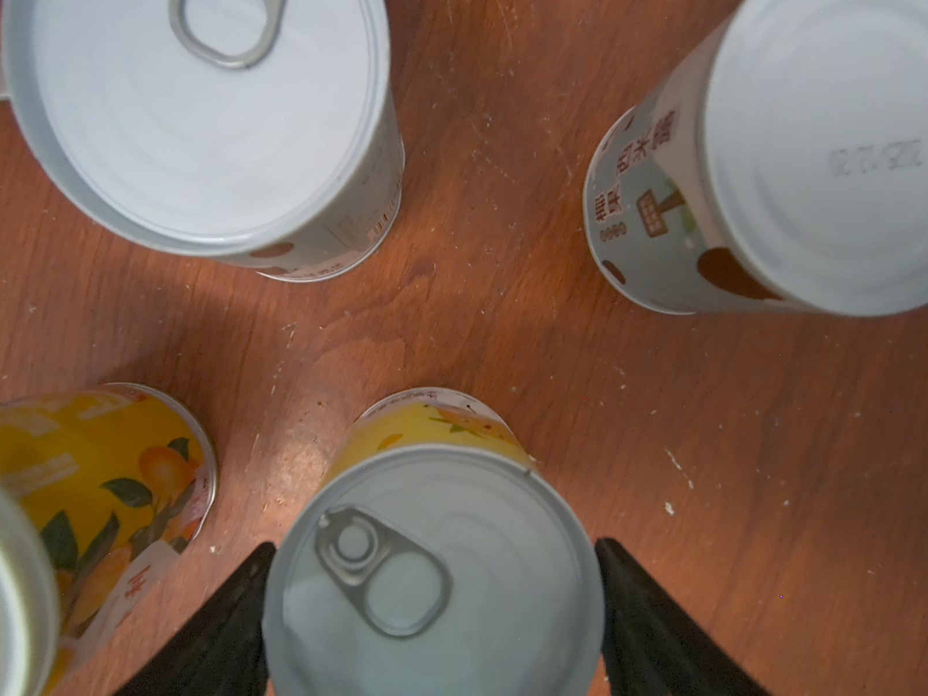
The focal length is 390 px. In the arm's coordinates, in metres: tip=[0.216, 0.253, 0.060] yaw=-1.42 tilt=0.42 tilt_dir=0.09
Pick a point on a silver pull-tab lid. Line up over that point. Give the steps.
Silver pull-tab lid: at (431, 590)
Where the gripper would land: (430, 562)
Gap right in the image ~ 0.000 m
Gap up in the image ~ 0.000 m
Image right, in the arm's axes = (cos(yaw), sin(yaw)) = (cos(-1.42), sin(-1.42)) = (0.150, -0.989)
Image up, in the arm's axes = (-sin(yaw), cos(yaw)) = (0.989, 0.150)
Move = gap right * image right + gap up * image up = 0.000 * (0.150, -0.989) + 0.000 * (0.989, 0.150) = (0.000, 0.000) m
Target = tip + move = (0.216, 0.253) + (0.000, 0.000) = (0.216, 0.253) m
Distance to move = sqrt(0.000**2 + 0.000**2) = 0.000 m
Lined up to begin with (within 0.02 m)? 0.000 < 0.02, so yes
